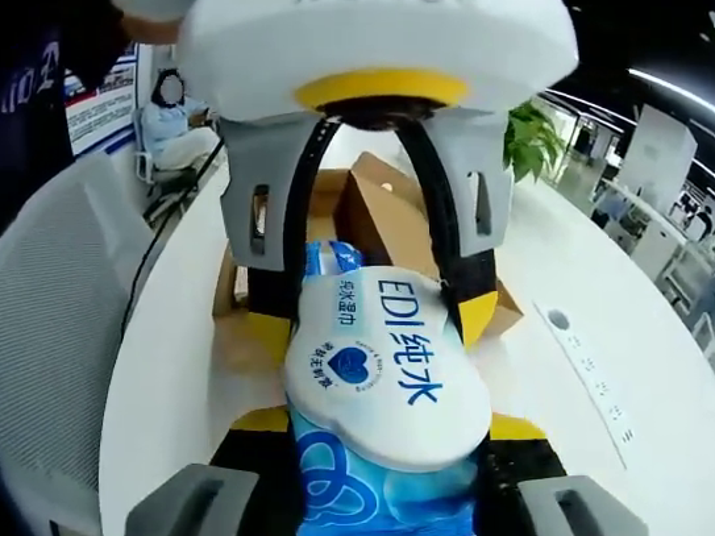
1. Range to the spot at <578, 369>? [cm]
About 26.5 centimeters
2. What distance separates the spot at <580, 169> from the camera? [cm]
About 369.1 centimeters
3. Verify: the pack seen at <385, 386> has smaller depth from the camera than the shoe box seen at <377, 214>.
Yep
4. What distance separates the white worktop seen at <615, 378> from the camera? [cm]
About 24.6 centimeters
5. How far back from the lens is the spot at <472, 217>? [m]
About 0.095 meters
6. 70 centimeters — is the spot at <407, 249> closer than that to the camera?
Yep
